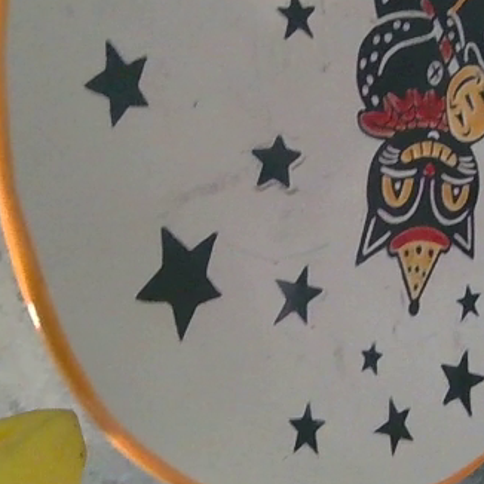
Is the cream plate at <321, 116> positioned less than 7 inches from the arm's fingertips? -> Yep.
